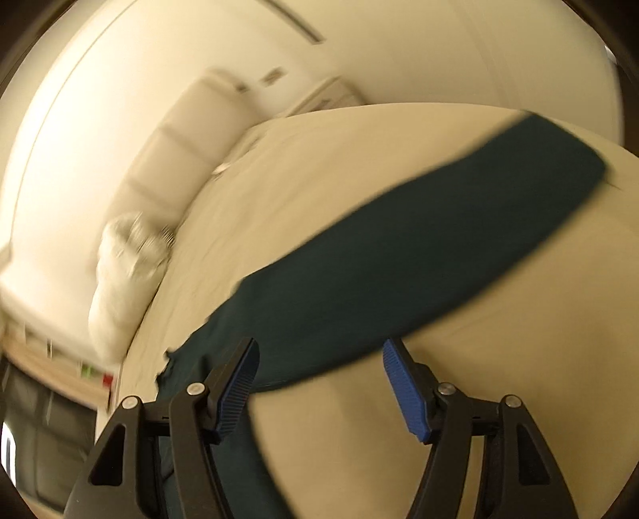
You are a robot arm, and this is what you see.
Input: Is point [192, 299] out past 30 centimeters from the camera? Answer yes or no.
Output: Yes
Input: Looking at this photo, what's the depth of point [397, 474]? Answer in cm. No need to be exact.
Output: About 9 centimeters
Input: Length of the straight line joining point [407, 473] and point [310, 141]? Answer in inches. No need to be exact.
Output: About 19 inches
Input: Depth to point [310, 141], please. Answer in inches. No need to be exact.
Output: About 16 inches
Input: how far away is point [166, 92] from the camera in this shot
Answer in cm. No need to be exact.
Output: About 115 centimeters
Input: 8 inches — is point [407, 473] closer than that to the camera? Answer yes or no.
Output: Yes
